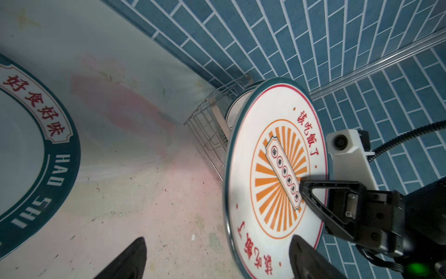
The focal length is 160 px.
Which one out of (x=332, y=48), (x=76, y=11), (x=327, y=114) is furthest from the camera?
(x=327, y=114)

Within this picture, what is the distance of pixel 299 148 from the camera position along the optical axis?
0.179 meters

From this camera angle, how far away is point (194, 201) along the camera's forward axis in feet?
1.069

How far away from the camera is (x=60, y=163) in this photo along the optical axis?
0.158 meters

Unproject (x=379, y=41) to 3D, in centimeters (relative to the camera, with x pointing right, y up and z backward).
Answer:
(53.9, 34.6, -52.2)

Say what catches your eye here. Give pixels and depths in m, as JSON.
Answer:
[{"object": "orange sunburst plate", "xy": [278, 157], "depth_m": 0.151}]

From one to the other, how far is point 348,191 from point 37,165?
12.73 inches

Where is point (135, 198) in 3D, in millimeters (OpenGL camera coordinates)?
(-122, -64, -234)

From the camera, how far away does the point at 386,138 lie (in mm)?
595

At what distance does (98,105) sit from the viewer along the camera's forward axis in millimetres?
229

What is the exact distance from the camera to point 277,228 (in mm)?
145

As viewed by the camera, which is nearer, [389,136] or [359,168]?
[359,168]

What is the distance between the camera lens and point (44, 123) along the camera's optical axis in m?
0.158

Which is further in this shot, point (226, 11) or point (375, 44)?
point (375, 44)

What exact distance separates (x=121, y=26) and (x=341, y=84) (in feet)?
2.701

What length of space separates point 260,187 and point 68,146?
0.649 ft

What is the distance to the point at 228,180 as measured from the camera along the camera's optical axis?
3.82 inches

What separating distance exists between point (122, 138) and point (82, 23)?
0.581ft
